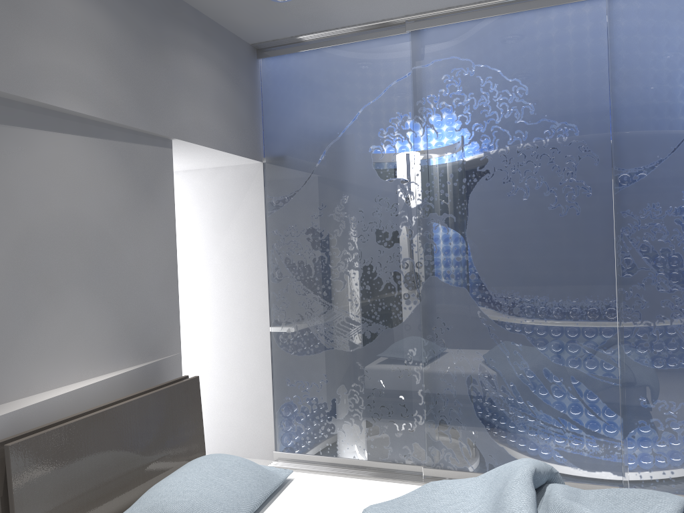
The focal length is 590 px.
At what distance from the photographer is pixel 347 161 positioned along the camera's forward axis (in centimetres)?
371

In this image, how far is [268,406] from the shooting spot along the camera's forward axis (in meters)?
3.98

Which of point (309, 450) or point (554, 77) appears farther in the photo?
point (309, 450)

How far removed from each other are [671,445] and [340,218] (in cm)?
221

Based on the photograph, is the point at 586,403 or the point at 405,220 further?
the point at 405,220

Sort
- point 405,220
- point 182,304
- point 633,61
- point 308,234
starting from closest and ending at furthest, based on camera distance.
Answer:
point 633,61 < point 405,220 < point 308,234 < point 182,304

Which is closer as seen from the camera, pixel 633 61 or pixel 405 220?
pixel 633 61

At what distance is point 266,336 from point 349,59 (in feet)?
6.13

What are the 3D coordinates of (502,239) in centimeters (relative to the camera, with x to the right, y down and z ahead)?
(91, -10, 335)

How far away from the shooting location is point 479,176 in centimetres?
339

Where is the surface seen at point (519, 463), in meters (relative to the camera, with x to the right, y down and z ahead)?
(0.65, 0.76, 2.17)

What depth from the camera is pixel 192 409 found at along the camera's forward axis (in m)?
2.76

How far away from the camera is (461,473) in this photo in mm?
3470

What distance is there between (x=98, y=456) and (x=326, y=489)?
894mm

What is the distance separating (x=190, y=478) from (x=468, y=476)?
1.88m

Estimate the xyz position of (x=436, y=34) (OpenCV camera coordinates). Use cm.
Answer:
(55, -130, 346)

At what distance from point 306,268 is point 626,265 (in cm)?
186

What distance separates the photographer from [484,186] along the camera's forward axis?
338 centimetres

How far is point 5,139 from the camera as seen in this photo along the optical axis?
7.04 feet

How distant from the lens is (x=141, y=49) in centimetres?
279

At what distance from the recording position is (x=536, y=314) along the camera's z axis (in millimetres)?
3298

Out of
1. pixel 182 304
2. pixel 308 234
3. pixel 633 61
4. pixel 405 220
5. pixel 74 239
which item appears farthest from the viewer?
pixel 182 304

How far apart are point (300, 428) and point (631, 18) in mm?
3058
